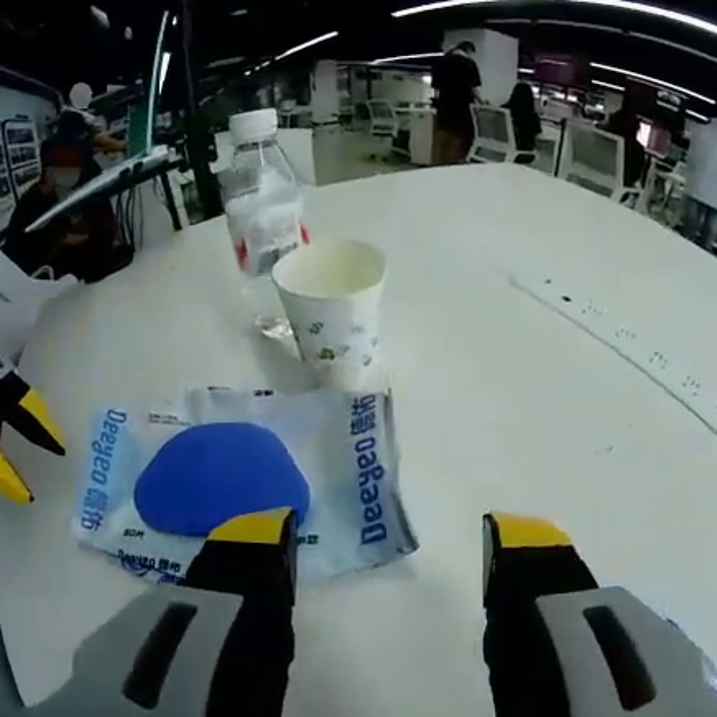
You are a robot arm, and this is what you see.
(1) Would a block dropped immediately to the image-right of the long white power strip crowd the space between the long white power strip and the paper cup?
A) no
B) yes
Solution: A) no
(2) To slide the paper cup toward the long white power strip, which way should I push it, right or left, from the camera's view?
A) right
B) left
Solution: A) right
